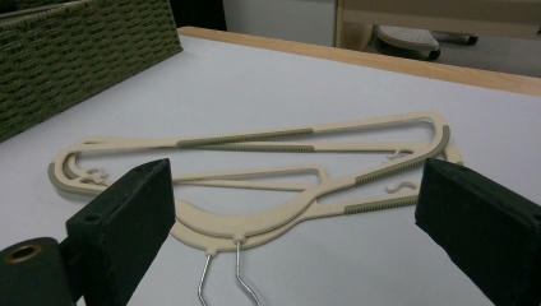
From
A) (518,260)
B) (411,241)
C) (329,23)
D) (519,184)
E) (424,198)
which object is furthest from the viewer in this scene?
(329,23)

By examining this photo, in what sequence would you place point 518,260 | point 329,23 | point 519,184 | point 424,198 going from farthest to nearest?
point 329,23 > point 519,184 > point 424,198 > point 518,260

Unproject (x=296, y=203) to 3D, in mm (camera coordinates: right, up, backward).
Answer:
(22, -43, -233)

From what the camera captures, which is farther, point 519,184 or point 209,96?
point 209,96

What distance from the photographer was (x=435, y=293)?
17.4cm

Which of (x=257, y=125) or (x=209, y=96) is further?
(x=209, y=96)

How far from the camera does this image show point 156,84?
17.04 inches

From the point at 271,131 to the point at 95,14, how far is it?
315 mm

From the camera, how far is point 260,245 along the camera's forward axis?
0.21 m

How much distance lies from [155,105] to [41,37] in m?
0.16

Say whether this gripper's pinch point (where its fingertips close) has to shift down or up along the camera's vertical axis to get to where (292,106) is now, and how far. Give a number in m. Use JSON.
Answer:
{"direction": "up", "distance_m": 0.065}

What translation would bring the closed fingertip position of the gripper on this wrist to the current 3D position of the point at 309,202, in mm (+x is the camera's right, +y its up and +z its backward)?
(24, -35, -120)

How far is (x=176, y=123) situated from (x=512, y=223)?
1.101 ft

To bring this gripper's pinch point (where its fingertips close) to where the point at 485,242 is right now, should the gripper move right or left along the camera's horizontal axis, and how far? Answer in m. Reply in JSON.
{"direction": "right", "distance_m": 0.048}

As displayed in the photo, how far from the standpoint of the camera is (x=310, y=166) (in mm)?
263

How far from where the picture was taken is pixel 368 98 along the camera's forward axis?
34.4cm

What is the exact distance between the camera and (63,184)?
272 mm

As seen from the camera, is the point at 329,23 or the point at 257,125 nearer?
the point at 257,125

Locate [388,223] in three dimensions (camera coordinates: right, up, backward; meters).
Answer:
(0.092, -0.055, -0.215)

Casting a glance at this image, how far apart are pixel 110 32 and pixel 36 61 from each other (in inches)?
4.18

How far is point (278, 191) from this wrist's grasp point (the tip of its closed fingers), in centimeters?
14.0

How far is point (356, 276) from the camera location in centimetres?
18.8

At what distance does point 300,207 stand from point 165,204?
0.16m

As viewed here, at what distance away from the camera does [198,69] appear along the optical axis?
0.46 m

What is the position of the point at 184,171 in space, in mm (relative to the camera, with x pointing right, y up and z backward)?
(-87, -19, -281)

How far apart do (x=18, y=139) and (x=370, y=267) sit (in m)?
0.43

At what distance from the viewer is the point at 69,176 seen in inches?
11.34
